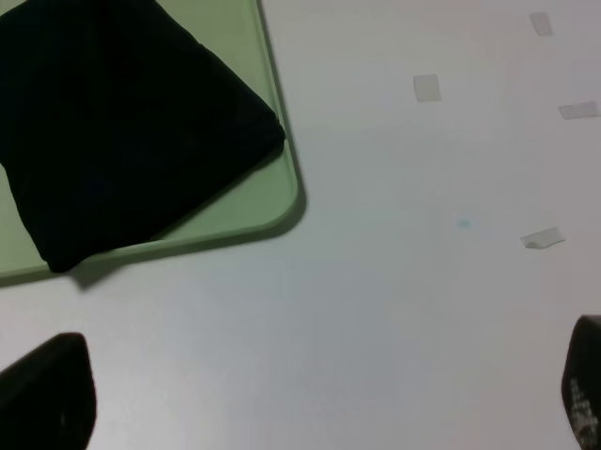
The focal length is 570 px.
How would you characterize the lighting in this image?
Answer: Somewhat dim and soft
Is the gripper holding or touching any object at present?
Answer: The gripper does not appear to be holding or touching any object.
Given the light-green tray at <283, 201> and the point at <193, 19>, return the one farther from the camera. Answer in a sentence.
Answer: Checking the light-green tray at <283, 201> against the point at <193, 19>, the farther from the camera turns out to be the point at <193, 19>.
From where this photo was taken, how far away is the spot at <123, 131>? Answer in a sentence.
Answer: The camera sees the spot at <123, 131> at a depth of 42.1 cm.
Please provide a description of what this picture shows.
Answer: The picture shows a black cloth lying on a light-green tray on a white surface with several small grey patches, while dark gripper parts are visible at the lower corners.
